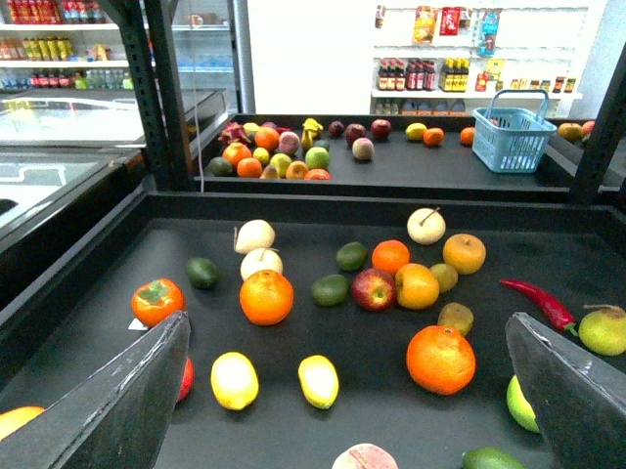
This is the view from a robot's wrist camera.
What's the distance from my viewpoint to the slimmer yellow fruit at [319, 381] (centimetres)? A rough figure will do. The slimmer yellow fruit at [319, 381] sits about 56 cm away.
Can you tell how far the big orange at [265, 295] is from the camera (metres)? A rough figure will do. Somewhere near 0.67 m.
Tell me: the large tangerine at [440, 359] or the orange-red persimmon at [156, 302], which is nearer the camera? the large tangerine
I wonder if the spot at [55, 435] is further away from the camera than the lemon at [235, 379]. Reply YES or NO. NO
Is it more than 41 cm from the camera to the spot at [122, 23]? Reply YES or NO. YES
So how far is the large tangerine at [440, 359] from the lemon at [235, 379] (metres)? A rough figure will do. ~0.29 m
